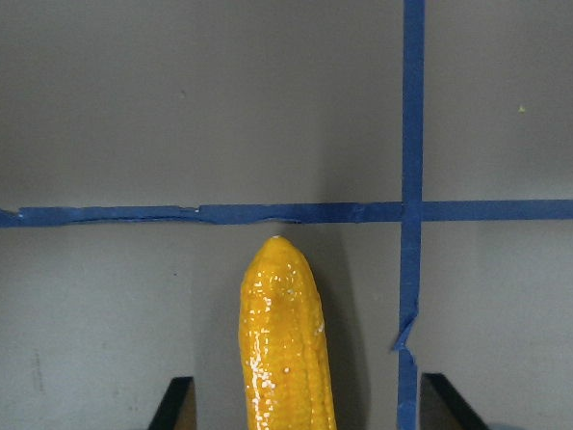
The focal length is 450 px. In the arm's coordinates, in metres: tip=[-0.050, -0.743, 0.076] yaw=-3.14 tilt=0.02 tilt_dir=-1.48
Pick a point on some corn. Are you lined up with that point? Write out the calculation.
Corn: at (289, 357)
Spot straight below the gripper: (300, 359)
Offset right in the image ~ -0.005 m
Offset up in the image ~ 0.001 m
Image right, in the arm's axes = (cos(yaw), sin(yaw)) = (cos(-3.14), sin(-3.14)) = (-1.000, -0.002)
Image up, in the arm's axes = (-sin(yaw), cos(yaw)) = (0.002, -1.000)
Move = offset right * image right + offset up * image up = -0.005 * (-1.000, -0.002) + 0.001 * (0.002, -1.000) = (0.005, -0.001) m
New position = tip + move = (-0.050, -0.743) + (0.005, -0.001) = (-0.045, -0.744) m
Distance to move = sqrt(0.005**2 + (-0.001)**2) = 0.005 m
Lined up (within 0.02 m)? 0.005 < 0.02, so yes
